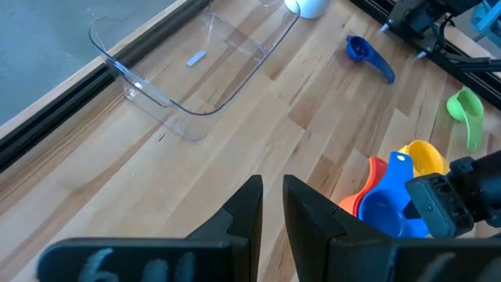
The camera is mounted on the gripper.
**Depth to the orange cup seen at <350, 203>, please. [m] Digits only.**
0.355

**How far ahead of the fingertips is the yellow cup seen at <430, 163>, measured along the gripper's pointing direction (m)? Digits only.**
0.306

**need to line the fingers up with the orange cup seen at <350, 203>, which way, left or right?**
right

**How big is the sideways gap from the hand to the yellow cup seen at <430, 163>, and which way (m)? Digits only. Count right as positive.**
+0.301

